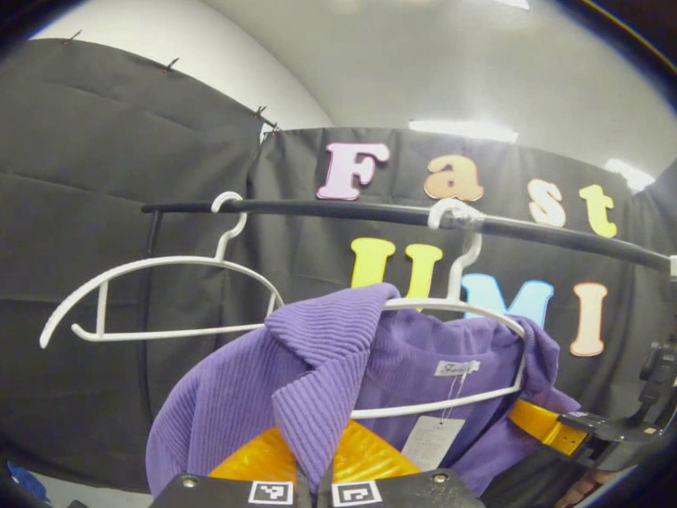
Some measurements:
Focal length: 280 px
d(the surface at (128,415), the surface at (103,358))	30 centimetres
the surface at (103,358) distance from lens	63 centimetres
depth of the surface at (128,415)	65 centimetres
